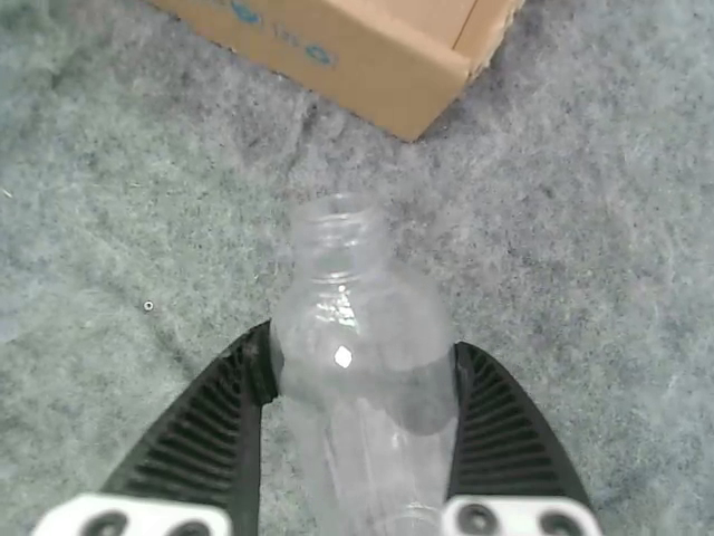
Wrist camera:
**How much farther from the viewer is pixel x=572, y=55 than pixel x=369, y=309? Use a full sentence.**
From the viewpoint, pixel x=572, y=55 is farther than pixel x=369, y=309 by approximately 6.8 centimeters.

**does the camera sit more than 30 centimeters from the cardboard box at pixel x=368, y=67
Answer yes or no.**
no

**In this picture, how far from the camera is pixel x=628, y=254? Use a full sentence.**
Pixel x=628, y=254 appears at a camera distance of 19.3 centimeters.

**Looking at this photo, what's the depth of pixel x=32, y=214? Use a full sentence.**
In camera coordinates, pixel x=32, y=214 has a depth of 15.7 centimeters.

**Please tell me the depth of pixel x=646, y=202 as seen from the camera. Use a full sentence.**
The z-distance from the camera to pixel x=646, y=202 is 19.7 centimeters.

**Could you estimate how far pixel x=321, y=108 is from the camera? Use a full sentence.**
Seen from the camera, pixel x=321, y=108 lies at a depth of 17.6 centimeters.

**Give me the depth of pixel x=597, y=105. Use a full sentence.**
In this image, the depth of pixel x=597, y=105 is roughly 19.9 centimeters.

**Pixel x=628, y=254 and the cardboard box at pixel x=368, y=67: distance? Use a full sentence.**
The segment joining pixel x=628, y=254 and the cardboard box at pixel x=368, y=67 has a length of 12.3 centimeters.

